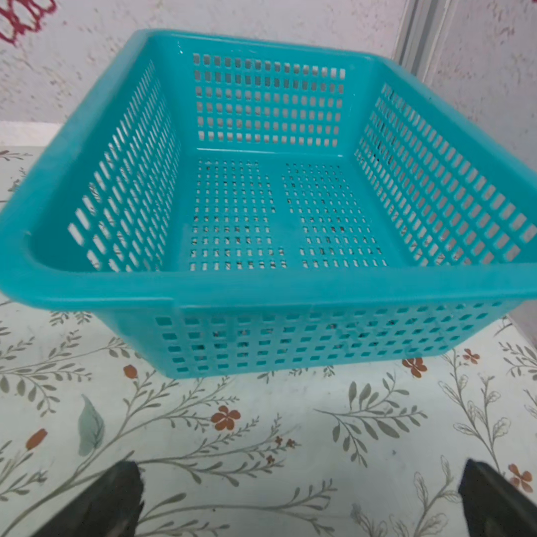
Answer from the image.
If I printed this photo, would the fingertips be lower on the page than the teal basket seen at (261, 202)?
Yes
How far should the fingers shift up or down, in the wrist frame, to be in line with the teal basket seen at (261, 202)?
1.1 centimetres up
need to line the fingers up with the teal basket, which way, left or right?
Left
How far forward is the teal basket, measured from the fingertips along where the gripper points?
27.7 centimetres
